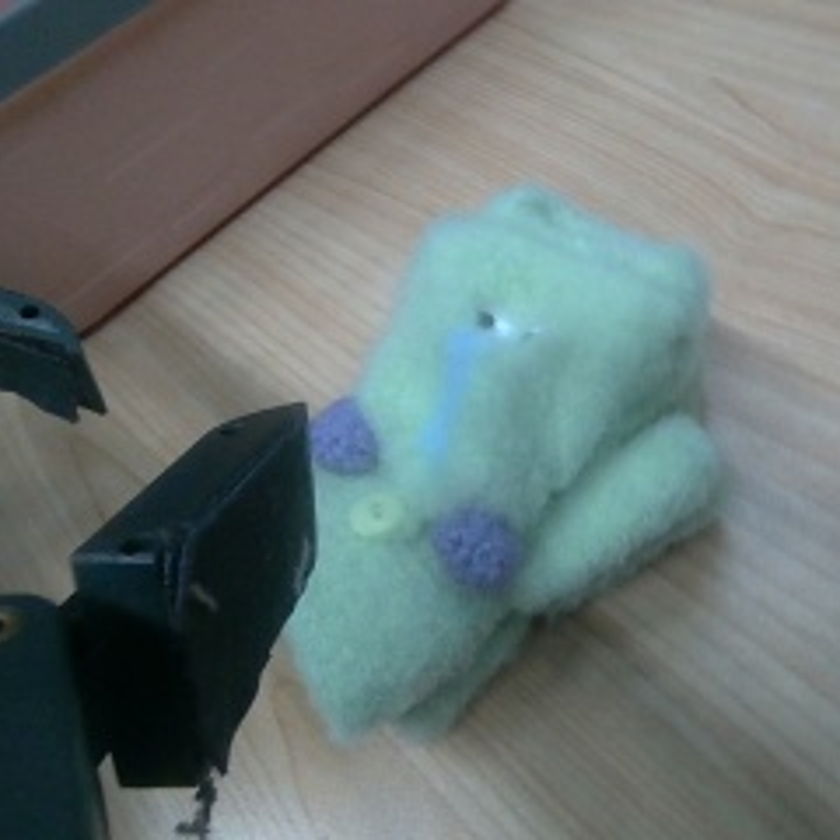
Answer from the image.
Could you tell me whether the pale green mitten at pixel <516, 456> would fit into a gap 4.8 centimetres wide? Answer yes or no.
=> No
